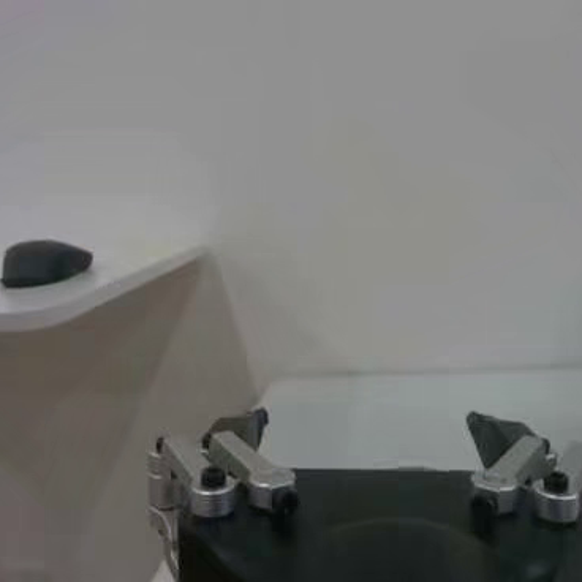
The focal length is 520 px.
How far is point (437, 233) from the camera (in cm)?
69.8
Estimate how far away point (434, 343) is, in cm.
74.1
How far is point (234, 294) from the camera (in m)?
0.741
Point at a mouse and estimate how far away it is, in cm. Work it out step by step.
Location: (40, 261)
Opposite edges: (3, 264), (90, 264)
Apparent size = 90 − 3 = 87 px
Real size ≈ 8.3 cm
Distance = focal length × real size ÷ apparent size = 520 × 8.3 ÷ 87 = 49.6 cm
